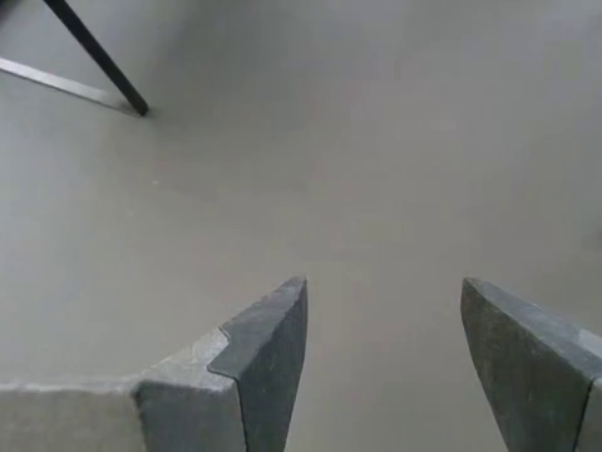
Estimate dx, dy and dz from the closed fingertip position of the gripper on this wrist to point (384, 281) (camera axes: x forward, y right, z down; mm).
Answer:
(161, 34, 17)

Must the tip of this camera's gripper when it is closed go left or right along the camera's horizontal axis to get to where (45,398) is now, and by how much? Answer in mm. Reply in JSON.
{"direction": "left", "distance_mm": 44}

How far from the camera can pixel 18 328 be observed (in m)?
0.298

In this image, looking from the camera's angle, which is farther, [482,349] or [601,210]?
[601,210]

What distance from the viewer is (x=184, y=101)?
348 millimetres

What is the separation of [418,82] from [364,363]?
0.723ft

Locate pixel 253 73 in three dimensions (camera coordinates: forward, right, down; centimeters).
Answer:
(34.8, -3.8, -12.8)

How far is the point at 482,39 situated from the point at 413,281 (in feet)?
0.710

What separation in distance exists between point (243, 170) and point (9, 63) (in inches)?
9.85

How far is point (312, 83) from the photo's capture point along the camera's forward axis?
33.5 cm

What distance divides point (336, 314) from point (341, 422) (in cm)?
6.5

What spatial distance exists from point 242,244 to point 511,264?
0.608 feet

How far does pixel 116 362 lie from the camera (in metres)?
0.279

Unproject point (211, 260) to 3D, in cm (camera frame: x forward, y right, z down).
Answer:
(29.4, -6.2, 2.4)

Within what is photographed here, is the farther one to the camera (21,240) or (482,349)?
(21,240)

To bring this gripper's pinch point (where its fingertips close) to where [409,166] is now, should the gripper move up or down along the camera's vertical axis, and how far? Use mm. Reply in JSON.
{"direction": "up", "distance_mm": 64}

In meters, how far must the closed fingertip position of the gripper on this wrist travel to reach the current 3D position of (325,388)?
0.165

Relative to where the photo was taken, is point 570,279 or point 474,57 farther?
point 474,57

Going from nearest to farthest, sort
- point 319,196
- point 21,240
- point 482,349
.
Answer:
point 482,349
point 319,196
point 21,240

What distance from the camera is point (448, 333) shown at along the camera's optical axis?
25.0cm

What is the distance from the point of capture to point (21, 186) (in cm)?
34.2

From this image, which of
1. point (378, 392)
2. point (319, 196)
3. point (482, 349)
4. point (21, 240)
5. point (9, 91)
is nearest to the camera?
point (482, 349)

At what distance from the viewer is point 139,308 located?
290mm

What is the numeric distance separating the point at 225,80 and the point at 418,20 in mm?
174

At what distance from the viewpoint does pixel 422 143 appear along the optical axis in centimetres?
30.0

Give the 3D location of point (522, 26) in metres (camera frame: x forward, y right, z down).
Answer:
(0.323, 0.187, -0.168)

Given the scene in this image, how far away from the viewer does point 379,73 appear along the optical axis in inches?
12.95
